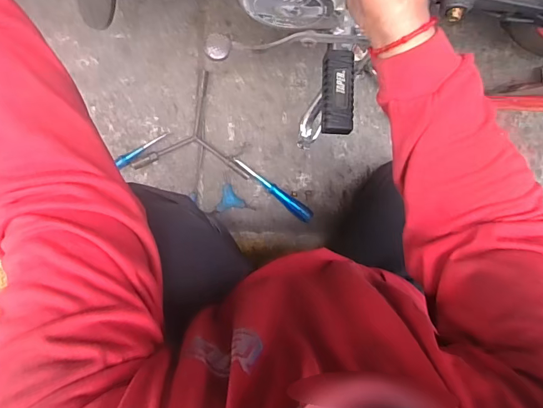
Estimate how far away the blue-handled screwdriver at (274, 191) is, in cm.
83.0
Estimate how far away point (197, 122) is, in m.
0.796
